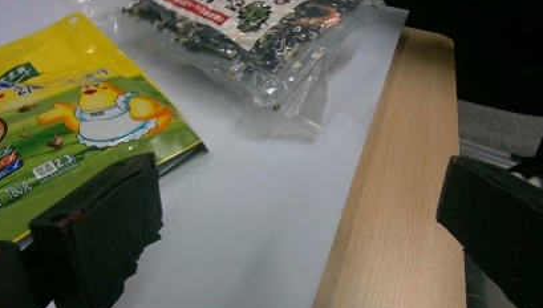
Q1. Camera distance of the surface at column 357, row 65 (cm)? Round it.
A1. 29 centimetres

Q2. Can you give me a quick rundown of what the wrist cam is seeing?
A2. Two packages sit on a white surface with a strip of light wood along its right side. One is a colourful printed pouch with a cartoon character, the other is a clear plastic package with dark contents. Black gripper fingers show at the left and right edges.

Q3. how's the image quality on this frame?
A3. Dim and slightly soft, but usable

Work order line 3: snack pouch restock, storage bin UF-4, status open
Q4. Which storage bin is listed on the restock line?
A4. Bin UF-4

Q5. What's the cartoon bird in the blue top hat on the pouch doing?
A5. The cartoon bird isn't wearing a blue top hat; it has a white apron-like outfit on.

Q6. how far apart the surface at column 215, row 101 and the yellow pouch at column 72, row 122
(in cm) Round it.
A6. 10 centimetres

